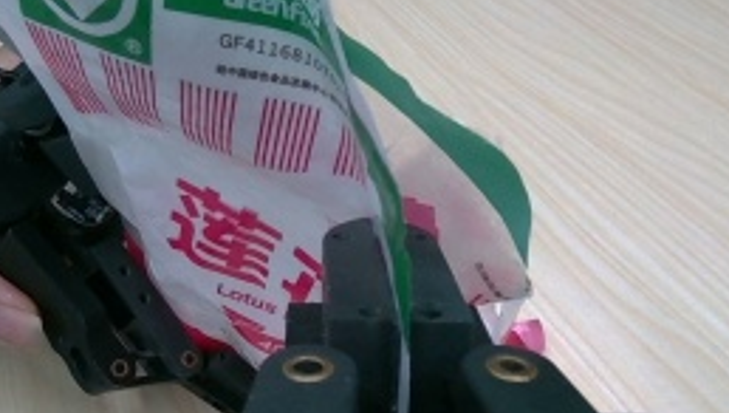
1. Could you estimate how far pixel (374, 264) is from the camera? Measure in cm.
9.5 cm or so.
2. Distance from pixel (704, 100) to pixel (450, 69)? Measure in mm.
My estimate is 148 mm.
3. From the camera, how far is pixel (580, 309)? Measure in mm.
Its depth is about 263 mm.
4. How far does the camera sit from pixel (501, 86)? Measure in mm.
Roughly 371 mm.
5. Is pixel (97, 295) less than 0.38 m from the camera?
Yes.
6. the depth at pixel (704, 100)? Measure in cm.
About 37.5 cm from the camera.
